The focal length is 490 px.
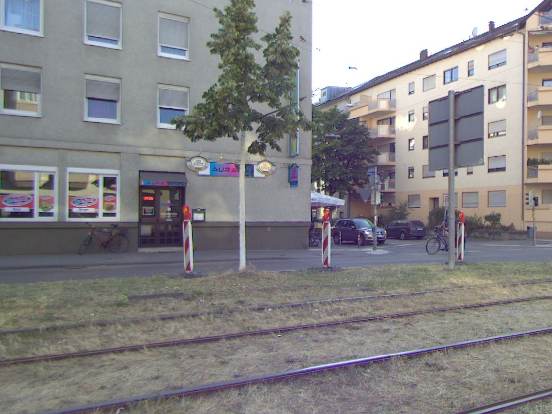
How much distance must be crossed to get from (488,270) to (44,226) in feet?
49.6

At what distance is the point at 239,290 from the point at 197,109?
3.36m

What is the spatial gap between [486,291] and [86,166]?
15.4m

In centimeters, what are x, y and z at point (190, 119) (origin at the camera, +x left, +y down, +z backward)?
(153, -153, -930)

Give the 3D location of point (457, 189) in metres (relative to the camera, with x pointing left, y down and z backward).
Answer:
(-16.18, -1.50, -41.83)

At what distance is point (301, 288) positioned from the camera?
8618 mm

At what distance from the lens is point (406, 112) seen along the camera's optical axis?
1926 inches

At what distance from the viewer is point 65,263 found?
1576 centimetres

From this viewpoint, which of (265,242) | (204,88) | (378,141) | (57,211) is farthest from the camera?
(378,141)

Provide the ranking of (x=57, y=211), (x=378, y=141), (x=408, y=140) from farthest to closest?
(x=378, y=141) → (x=408, y=140) → (x=57, y=211)

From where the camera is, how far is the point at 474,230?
35.1 meters

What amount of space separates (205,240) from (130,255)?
3931 mm

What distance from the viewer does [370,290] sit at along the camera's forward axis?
848 centimetres

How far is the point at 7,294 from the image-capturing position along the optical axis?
819 cm

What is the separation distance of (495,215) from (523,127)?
22.2ft

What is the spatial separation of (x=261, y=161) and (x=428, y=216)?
23.6 meters

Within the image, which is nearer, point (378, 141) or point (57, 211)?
point (57, 211)

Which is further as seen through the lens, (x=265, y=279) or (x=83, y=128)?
(x=83, y=128)

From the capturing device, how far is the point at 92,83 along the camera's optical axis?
19.1 meters

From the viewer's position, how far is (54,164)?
61.3 ft

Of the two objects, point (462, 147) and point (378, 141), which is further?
point (378, 141)

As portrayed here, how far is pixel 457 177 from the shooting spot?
4180 centimetres

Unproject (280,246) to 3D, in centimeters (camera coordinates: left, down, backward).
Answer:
(-25, 167, -2178)
